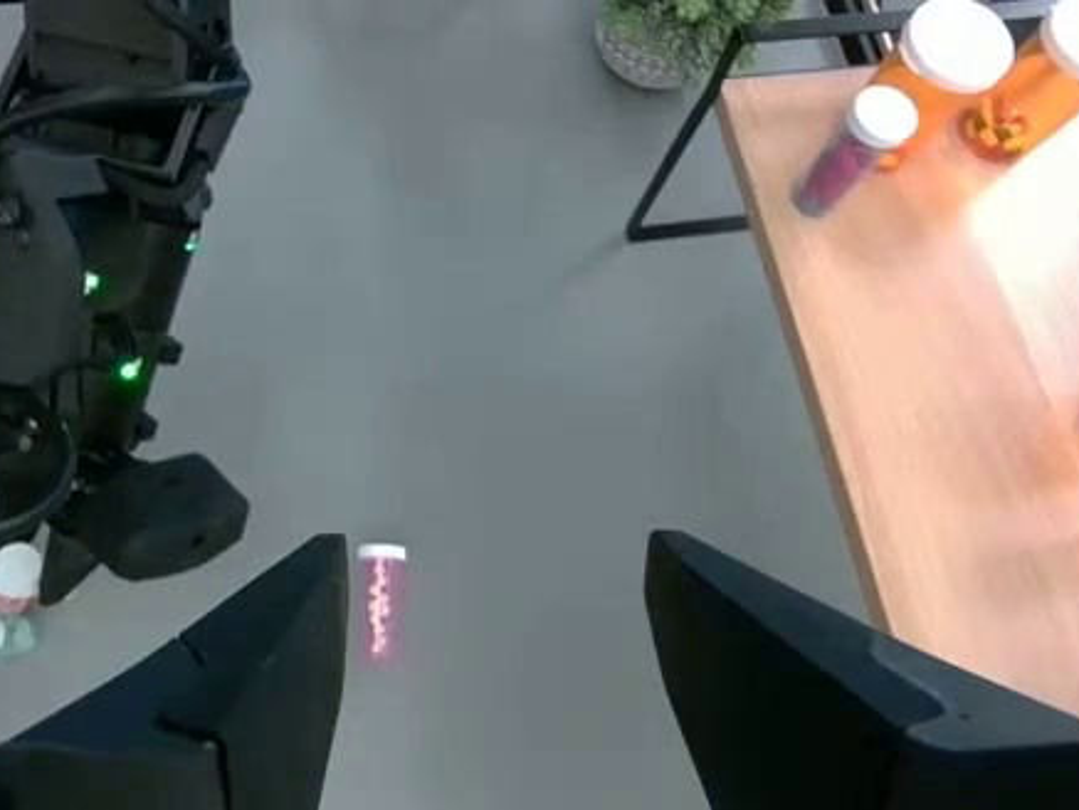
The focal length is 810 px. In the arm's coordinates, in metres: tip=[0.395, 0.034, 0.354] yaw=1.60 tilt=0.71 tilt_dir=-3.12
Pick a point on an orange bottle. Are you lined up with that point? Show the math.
Orange bottle: at (946, 62)
Going straight down, the gripper lands at: (451, 697)
Error right in the picture: about 0.201 m
Error up in the picture: about 0.243 m
Picture right, in the arm's axes = (cos(yaw), sin(yaw)) = (cos(1.60), sin(1.60)) = (-0.029, 1.000)
Picture up, in the arm's axes = (-sin(yaw), cos(yaw)) = (-1.000, -0.029)
Move = error right * picture right + error up * picture up = 0.201 * (-0.029, 1.000) + 0.243 * (-1.000, -0.029) = (-0.249, 0.194) m
Goal = tip + move = (0.395, 0.034) + (-0.249, 0.194) = (0.146, 0.228) m
Distance to move = sqrt((-0.249)^2 + 0.194^2) = 0.316 m
Lined up (within 0.02 m)? 0.316 >= 0.02, so no
